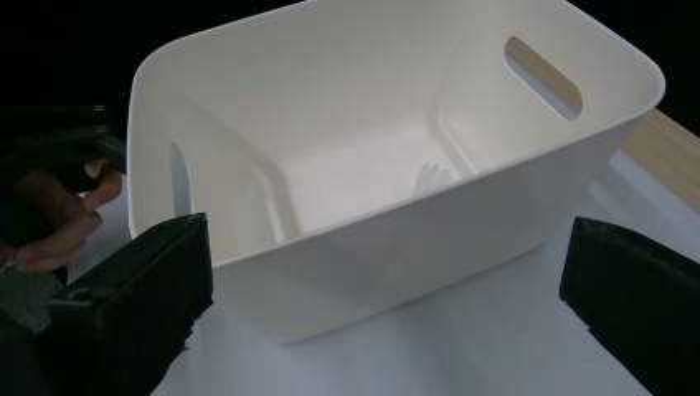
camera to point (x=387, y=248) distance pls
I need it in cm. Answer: approximately 17.5 centimetres
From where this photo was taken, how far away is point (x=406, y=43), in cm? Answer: approximately 30.7 centimetres
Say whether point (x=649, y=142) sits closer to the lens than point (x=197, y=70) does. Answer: no
